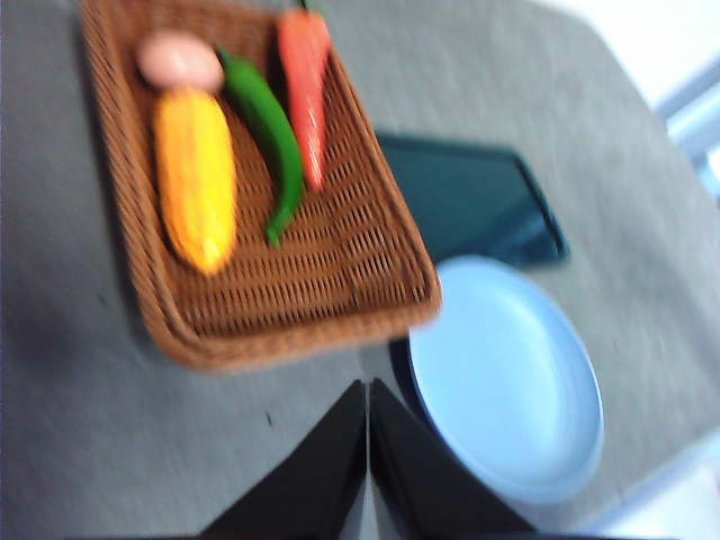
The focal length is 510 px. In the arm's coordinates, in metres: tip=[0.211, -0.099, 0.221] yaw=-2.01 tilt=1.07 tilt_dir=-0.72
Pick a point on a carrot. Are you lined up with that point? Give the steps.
Carrot: pixel (305, 80)
Where the gripper would land if lowered straight down: (193, 536)
Gap right in the picture ≈ 0.009 m
Gap up in the picture ≈ 0.315 m
Picture right, in the arm's axes = (cos(yaw), sin(yaw)) = (cos(-2.01), sin(-2.01)) = (-0.425, -0.905)
Picture up, in the arm's axes = (-sin(yaw), cos(yaw)) = (0.905, -0.425)
Move = gap right * picture right + gap up * picture up = 0.009 * (-0.425, -0.905) + 0.315 * (0.905, -0.425) = (0.281, -0.142) m
New position = tip + move = (0.211, -0.099) + (0.281, -0.142) = (0.492, -0.241) m
Distance to move = sqrt(0.281^2 + (-0.142)^2) = 0.315 m
Lined up (within 0.02 m)? 0.315 >= 0.02, so no
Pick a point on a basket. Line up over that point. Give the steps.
Basket: pixel (338, 271)
Where the gripper would land if lowered straight down: (193, 536)
Gap right in the picture ≈ 0.068 m
Gap up in the picture ≈ 0.184 m
Picture right, in the arm's axes = (cos(yaw), sin(yaw)) = (cos(-2.01), sin(-2.01)) = (-0.425, -0.905)
Picture up, in the arm's axes = (-sin(yaw), cos(yaw)) = (0.905, -0.425)
Move = gap right * picture right + gap up * picture up = 0.068 * (-0.425, -0.905) + 0.184 * (0.905, -0.425) = (0.138, -0.140) m
New position = tip + move = (0.211, -0.099) + (0.138, -0.140) = (0.349, -0.239) m
Distance to move = sqrt(0.138^2 + (-0.140)^2) = 0.197 m
Lined up before the move (within 0.02 m)? 0.197 >= 0.02, so no
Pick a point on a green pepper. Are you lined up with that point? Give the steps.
Green pepper: pixel (269, 129)
Where the gripper would land if lowered straight down: (193, 536)
Gap right in the picture ≈ -0.008 m, ignoring height (the point only appears right of the landing spot because of the viewpoint)
Gap up in the picture ≈ 0.271 m
Picture right, in the arm's axes = (cos(yaw), sin(yaw)) = (cos(-2.01), sin(-2.01)) = (-0.425, -0.905)
Picture up, in the arm's axes = (-sin(yaw), cos(yaw)) = (0.905, -0.425)
Move = gap right * picture right + gap up * picture up = -0.008 * (-0.425, -0.905) + 0.271 * (0.905, -0.425) = (0.249, -0.108) m
New position = tip + move = (0.211, -0.099) + (0.249, -0.108) = (0.460, -0.207) m
Distance to move = sqrt(0.249^2 + (-0.108)^2) = 0.271 m
Lined up (within 0.02 m)? 0.271 >= 0.02, so no
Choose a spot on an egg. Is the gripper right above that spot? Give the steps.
Egg: pixel (178, 59)
Where the gripper would land if lowered straight down: (193, 536)
Gap right in the picture ≈ -0.082 m
Gap up in the picture ≈ 0.291 m
Picture right, in the arm's axes = (cos(yaw), sin(yaw)) = (cos(-2.01), sin(-2.01)) = (-0.425, -0.905)
Picture up, in the arm's axes = (-sin(yaw), cos(yaw)) = (0.905, -0.425)
Move = gap right * picture right + gap up * picture up = -0.082 * (-0.425, -0.905) + 0.291 * (0.905, -0.425) = (0.298, -0.049) m
New position = tip + move = (0.211, -0.099) + (0.298, -0.049) = (0.509, -0.148) m
Distance to move = sqrt(0.298^2 + (-0.049)^2) = 0.302 m
Lined up (within 0.02 m)? 0.302 >= 0.02, so no
